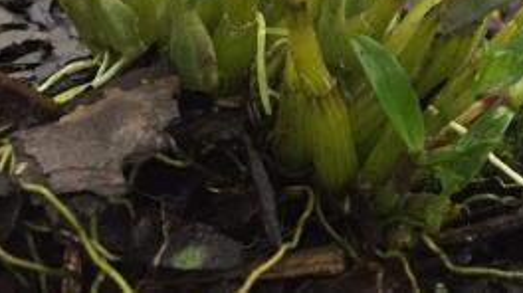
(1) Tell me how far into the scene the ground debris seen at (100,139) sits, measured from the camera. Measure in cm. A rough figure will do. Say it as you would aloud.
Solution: forty-one centimetres
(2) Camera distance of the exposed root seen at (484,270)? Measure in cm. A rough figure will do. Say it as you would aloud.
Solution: forty-two centimetres
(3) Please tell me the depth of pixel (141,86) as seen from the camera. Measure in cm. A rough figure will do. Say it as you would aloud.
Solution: forty-three centimetres
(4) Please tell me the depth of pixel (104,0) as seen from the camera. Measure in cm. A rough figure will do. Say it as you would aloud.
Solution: forty-four centimetres
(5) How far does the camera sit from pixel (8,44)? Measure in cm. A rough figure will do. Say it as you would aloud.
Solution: fifty centimetres
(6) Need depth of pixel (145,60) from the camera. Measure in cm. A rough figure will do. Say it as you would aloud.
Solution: forty-four centimetres
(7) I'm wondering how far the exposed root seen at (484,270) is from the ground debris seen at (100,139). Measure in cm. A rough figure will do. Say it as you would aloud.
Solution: ten centimetres
